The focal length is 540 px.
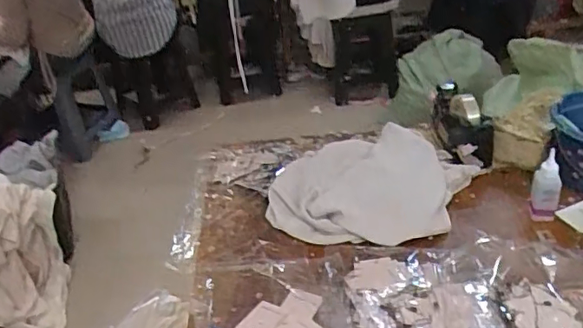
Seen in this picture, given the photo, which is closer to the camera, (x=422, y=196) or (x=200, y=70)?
(x=422, y=196)

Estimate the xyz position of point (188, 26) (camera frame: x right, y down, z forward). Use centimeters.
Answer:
(-48.5, -64.9, 254.6)

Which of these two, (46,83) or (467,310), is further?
(46,83)

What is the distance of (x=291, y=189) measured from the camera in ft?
3.281

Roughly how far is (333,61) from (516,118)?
1.634 metres

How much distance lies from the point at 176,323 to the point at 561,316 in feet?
3.280

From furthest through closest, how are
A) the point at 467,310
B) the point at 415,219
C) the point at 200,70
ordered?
the point at 200,70
the point at 415,219
the point at 467,310

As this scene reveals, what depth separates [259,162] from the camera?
108.6 centimetres

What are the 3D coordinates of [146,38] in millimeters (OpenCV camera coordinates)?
(-666, -575, 2477)

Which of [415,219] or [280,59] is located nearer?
[415,219]

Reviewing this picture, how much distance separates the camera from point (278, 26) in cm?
269.9

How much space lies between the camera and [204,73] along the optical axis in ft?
9.077

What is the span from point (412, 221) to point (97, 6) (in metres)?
2.027

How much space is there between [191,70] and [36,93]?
73.8 cm

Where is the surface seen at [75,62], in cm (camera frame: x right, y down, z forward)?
(-106.5, -50.4, 267.8)

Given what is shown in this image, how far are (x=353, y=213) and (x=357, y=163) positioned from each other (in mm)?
127

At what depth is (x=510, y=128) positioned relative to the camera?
100.2cm

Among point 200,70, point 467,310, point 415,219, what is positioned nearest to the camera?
point 467,310

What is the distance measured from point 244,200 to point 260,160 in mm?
109

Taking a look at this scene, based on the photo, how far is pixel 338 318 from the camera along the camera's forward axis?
2.537 ft

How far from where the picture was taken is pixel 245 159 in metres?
1.095

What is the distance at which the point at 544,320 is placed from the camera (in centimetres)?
72.5

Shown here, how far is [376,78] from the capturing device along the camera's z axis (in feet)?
9.148
